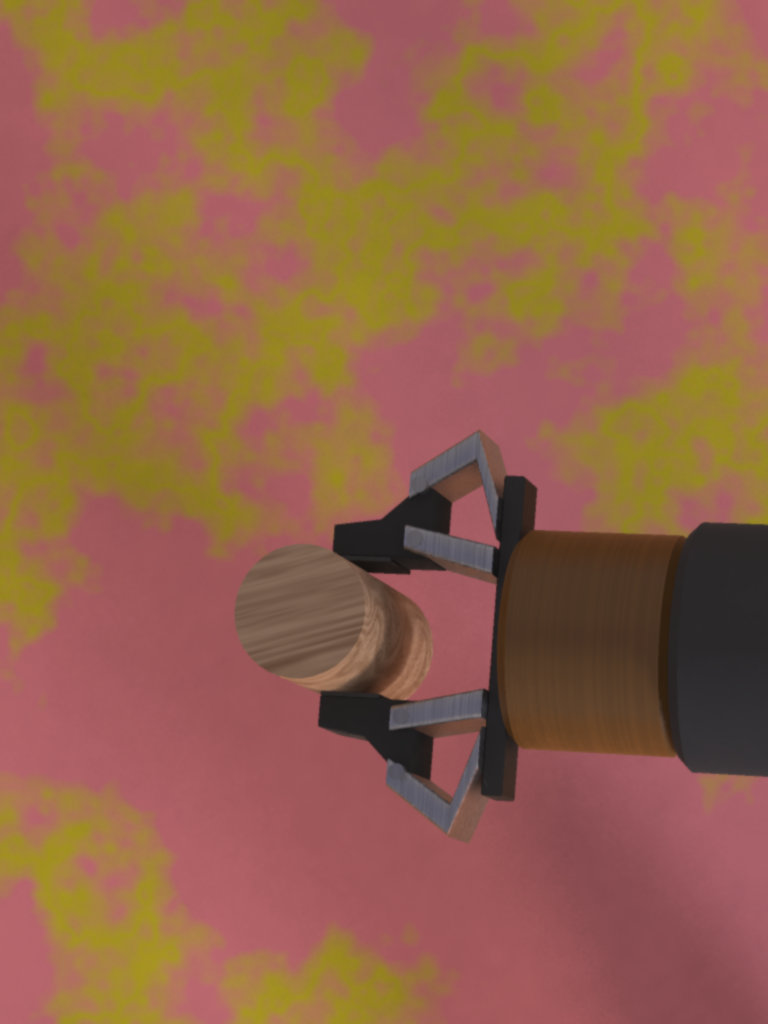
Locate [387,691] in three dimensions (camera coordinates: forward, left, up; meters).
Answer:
(0.887, -0.001, -0.051)

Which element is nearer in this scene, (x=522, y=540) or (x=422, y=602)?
(x=522, y=540)

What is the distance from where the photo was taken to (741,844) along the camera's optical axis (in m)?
1.13

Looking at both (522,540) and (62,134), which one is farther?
(62,134)

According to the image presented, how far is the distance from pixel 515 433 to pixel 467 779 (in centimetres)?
30.8

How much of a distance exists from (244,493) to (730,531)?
0.33 m

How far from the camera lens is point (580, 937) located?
3.698 ft

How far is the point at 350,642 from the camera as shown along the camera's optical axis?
83.5 centimetres

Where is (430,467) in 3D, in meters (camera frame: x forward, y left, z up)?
(0.863, -0.013, 0.012)

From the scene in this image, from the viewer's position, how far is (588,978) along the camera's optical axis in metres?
1.13

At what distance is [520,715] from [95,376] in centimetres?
34.8

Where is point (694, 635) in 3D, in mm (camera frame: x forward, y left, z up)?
(815, -80, -32)

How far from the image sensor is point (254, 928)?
3.708 ft

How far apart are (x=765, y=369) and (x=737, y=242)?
4.7 cm

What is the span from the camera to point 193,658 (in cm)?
113.4

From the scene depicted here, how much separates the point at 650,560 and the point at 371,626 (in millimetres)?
77

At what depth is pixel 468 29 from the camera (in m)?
1.14

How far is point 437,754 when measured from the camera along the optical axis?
1.13m

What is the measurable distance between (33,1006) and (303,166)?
12.53 inches

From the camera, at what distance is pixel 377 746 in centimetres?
85.5
